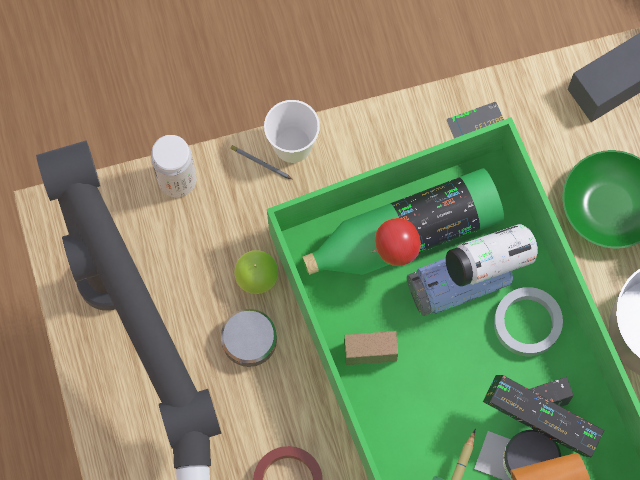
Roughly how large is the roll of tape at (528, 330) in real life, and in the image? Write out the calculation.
Physical size: about 10.6 cm
Edge pixels: (528, 287), (528, 355)
Size in the image = 355 - 287 = 68 px
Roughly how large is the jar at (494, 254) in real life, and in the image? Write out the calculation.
Physical size: about 13.7 cm
Edge pixels: (448, 270), (535, 240)
Size in the image = sqrt((535 - 448)^2 + (270 - 240)^2) = 92 px
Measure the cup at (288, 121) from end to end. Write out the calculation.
Physical size: about 9.2 cm
Edge pixels: (278, 103), (308, 154)
Size in the image = sqrt((308 - 278)^2 + (154 - 103)^2) = 59 px
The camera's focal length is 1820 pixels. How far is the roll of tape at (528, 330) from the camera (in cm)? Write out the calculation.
Depth = focal length * physical size / size in the image = 1820 * 10.6 / 68 = 283.7 cm
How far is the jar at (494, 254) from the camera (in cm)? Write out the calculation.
Depth = focal length * physical size / size in the image = 1820 * 13.7 / 92 = 271.0 cm
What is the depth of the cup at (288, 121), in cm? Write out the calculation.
Depth = focal length * physical size / size in the image = 1820 * 9.2 / 59 = 283.8 cm
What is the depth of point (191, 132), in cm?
382.2
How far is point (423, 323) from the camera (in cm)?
280.9
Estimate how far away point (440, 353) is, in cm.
279.6
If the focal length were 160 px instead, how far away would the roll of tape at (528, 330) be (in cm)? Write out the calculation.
Depth = focal length * physical size / size in the image = 160 * 10.6 / 68 = 24.9 cm
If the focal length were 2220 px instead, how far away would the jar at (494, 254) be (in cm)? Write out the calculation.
Depth = focal length * physical size / size in the image = 2220 * 13.7 / 92 = 330.6 cm
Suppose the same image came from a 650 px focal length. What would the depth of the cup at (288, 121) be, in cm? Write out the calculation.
Depth = focal length * physical size / size in the image = 650 * 9.2 / 59 = 101.4 cm
